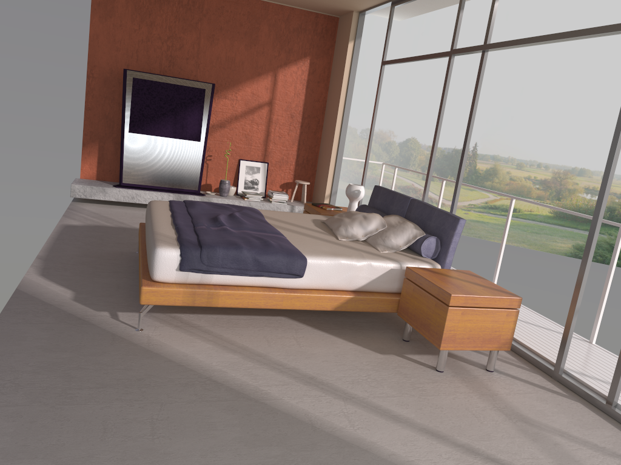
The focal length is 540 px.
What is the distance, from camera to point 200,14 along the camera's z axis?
761 centimetres

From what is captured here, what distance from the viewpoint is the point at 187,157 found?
24.8ft

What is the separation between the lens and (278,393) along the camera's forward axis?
3020mm

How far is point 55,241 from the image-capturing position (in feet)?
17.4

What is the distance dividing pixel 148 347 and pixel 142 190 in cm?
448

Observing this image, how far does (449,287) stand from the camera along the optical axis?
11.8ft

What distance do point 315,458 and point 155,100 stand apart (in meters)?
5.99

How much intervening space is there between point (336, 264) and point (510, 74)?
21.4m

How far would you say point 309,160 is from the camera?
8.59 meters

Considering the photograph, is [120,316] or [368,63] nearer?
[120,316]

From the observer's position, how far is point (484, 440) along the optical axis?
285 centimetres

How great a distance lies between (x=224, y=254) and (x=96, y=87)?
495 cm

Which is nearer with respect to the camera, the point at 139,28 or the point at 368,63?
the point at 139,28

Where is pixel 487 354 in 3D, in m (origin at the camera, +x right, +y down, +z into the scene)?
(1.34, 0.92, 4.07)

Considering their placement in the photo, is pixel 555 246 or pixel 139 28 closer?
pixel 139 28

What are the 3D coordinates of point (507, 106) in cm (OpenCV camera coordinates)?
(830, -533, 2268)

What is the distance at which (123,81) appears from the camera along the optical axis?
23.6 ft

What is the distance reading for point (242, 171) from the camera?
8265 millimetres

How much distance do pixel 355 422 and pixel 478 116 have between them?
73.2 feet

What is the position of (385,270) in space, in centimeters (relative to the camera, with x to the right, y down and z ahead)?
(57, 29, 409)

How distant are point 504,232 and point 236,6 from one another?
4.97 m

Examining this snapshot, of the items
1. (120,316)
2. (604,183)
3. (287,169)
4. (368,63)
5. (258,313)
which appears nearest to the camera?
(604,183)

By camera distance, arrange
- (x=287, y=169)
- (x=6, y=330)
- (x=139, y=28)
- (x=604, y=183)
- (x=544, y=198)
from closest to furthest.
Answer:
(x=6, y=330), (x=604, y=183), (x=139, y=28), (x=287, y=169), (x=544, y=198)
